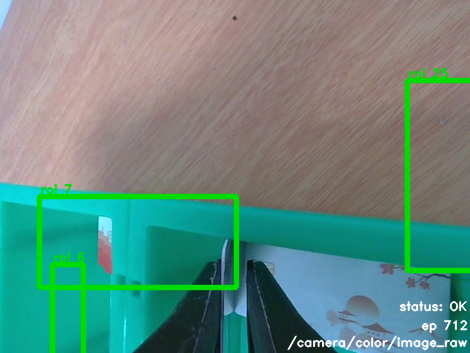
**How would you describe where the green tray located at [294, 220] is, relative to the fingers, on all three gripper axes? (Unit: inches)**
0.6 right, 1.0 up, 0.2 back

